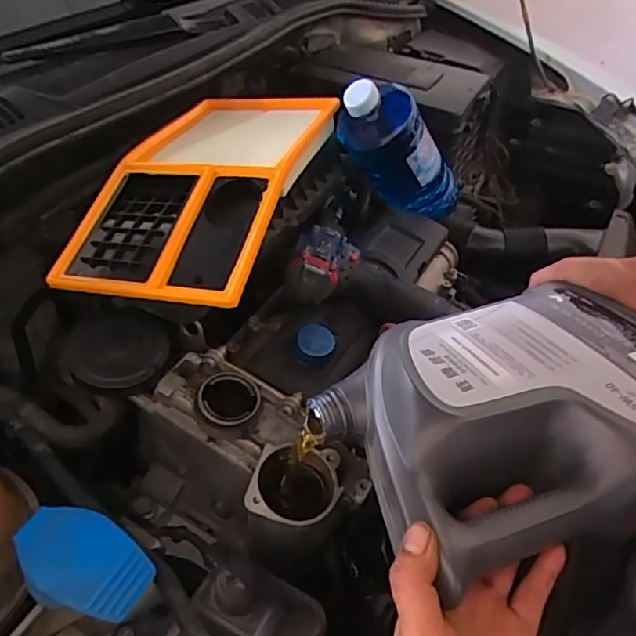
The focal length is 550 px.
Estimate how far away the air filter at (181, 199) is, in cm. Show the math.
Edge pixels: (50, 287), (337, 98)
Actual size ≈ 36.9 cm
Size in the image = √((337 − 50)² + (287 − 98)²) = 344 px
Distance = focal length × actual size ÷ size in the image = 550 × 36.9 ÷ 344 = 59.0 cm
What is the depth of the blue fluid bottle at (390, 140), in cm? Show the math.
Edge pixels: (363, 78), (436, 220)
Actual size ≈ 21.2 cm
Size in the image = √((436 − 363)² + (220 − 78)²) = 160 px
Distance = focal length × actual size ÷ size in the image = 550 × 21.2 ÷ 160 = 72.9 cm
